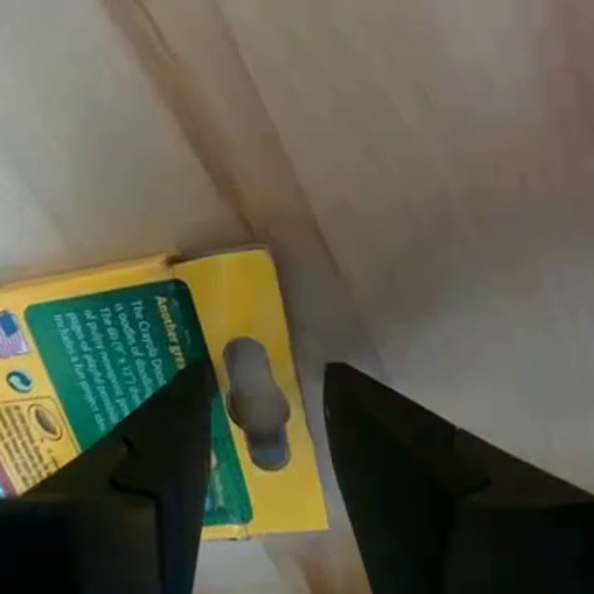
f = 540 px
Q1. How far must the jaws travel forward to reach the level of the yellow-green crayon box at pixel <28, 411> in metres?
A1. 0.008 metres.

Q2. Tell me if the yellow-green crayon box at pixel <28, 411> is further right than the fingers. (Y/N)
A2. N.

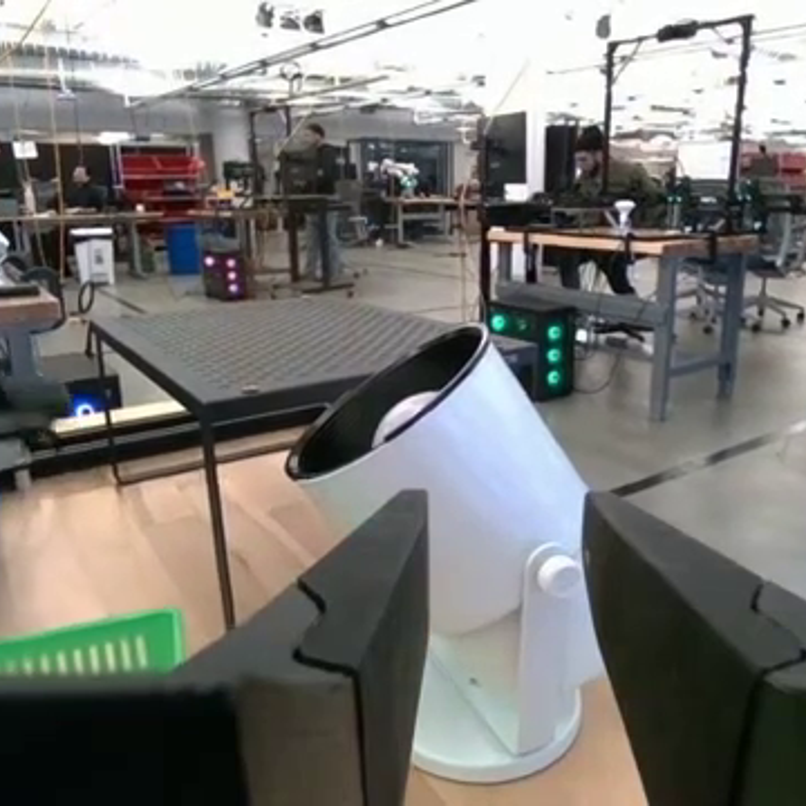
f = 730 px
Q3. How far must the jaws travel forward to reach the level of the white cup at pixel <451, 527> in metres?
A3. 0.154 metres.

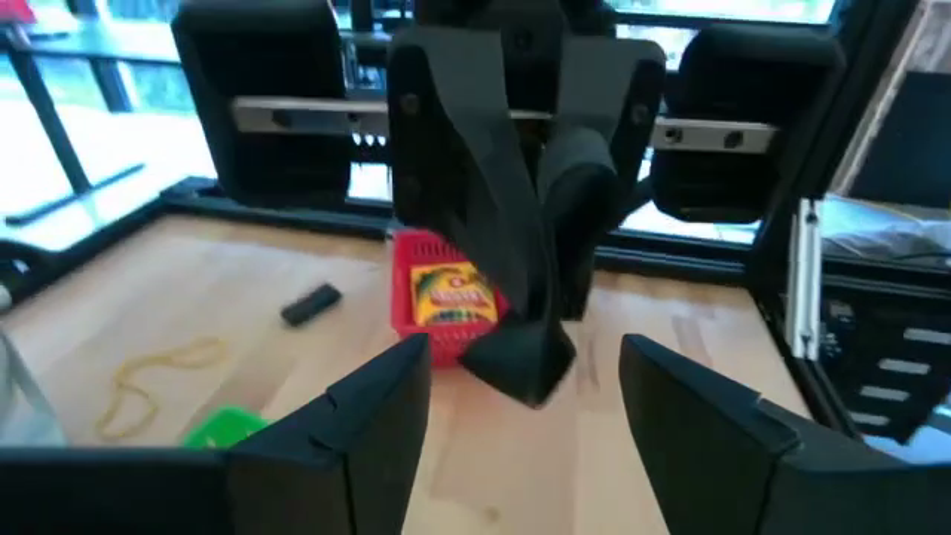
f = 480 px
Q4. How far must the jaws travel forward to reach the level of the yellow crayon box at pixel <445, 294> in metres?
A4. 0.324 metres.

